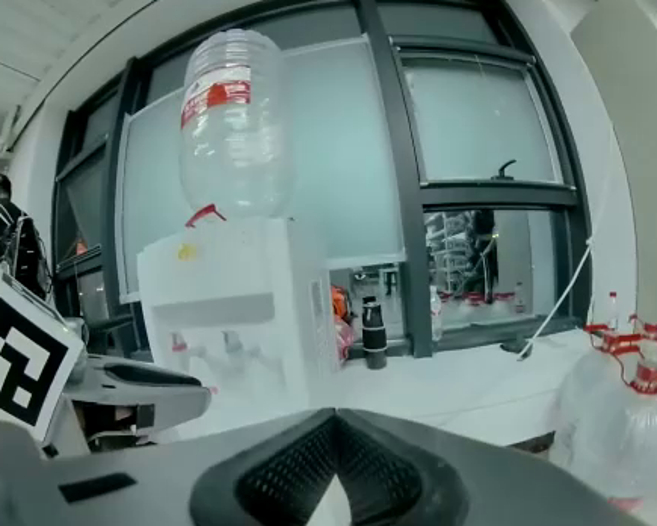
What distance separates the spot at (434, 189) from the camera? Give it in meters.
0.854 m.

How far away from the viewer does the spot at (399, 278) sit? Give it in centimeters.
98.3 cm.

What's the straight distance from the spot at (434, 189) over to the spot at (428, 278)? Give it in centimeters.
36.1 cm.

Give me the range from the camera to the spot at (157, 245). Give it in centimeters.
32.7 cm.

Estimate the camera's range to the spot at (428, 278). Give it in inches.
32.4 in.

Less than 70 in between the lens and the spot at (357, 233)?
Yes.

